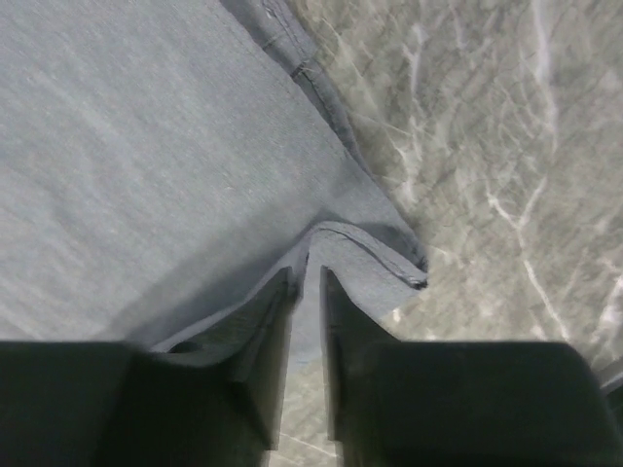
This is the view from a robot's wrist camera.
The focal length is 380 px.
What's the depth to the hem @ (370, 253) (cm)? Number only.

19.9

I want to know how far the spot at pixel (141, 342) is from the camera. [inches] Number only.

8.7

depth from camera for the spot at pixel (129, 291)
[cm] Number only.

20.6

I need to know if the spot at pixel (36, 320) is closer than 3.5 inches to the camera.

No.

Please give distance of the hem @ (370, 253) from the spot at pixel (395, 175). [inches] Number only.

1.7

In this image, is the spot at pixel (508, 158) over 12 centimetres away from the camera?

Yes.

